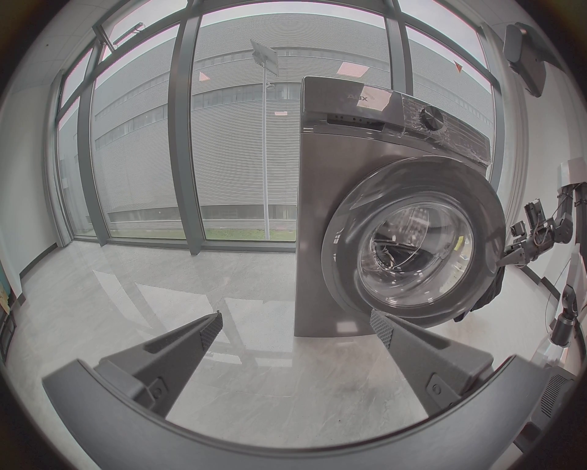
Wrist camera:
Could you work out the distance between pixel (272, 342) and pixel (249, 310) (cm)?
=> Estimated: 21 cm.
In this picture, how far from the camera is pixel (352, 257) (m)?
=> 0.38 m from the camera.
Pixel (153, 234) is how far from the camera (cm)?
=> The camera is 122 cm from pixel (153, 234).
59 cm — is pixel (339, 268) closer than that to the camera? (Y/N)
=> Y
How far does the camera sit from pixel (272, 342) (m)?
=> Approximately 0.58 m.
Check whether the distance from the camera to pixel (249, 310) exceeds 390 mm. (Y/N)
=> Y
